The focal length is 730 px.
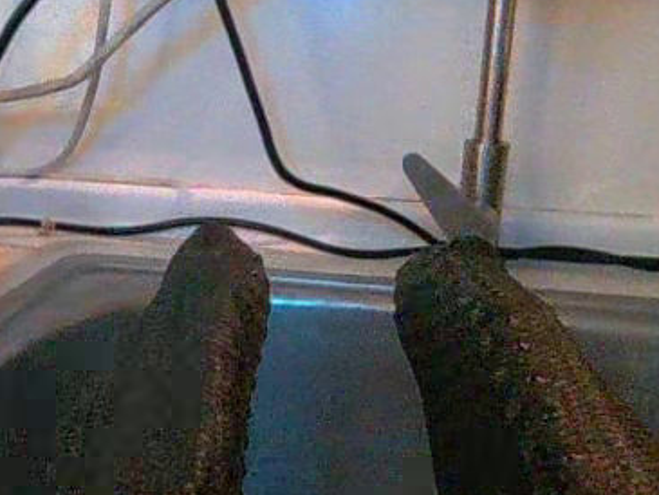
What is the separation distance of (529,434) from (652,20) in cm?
46.6

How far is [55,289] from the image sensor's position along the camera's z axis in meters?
0.413

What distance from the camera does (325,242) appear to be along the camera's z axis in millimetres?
495

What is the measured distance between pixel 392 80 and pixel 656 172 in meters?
0.188

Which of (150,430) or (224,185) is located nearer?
(150,430)

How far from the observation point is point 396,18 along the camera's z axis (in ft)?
1.532

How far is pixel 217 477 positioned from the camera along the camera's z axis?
0.062m

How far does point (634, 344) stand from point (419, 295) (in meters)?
0.360

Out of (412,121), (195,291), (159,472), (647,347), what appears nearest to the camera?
(159,472)

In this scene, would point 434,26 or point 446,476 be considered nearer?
point 446,476

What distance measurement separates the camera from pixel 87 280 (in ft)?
1.403

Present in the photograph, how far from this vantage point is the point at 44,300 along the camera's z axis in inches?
15.60

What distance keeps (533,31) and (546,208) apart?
0.121 meters

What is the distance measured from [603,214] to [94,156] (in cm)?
36.3

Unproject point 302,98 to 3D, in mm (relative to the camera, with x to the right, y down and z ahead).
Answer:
(-19, -103, 486)

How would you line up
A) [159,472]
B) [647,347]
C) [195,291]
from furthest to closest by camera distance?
[647,347]
[195,291]
[159,472]

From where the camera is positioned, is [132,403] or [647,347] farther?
[647,347]

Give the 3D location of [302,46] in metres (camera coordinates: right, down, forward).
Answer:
(-0.019, -0.136, 0.476)

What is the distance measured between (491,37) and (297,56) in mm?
131

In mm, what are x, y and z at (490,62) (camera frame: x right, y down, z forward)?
(94, -109, 421)

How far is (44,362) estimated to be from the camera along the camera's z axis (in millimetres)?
360

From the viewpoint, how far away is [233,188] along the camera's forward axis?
1.683 ft

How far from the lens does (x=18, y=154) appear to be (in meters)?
0.516
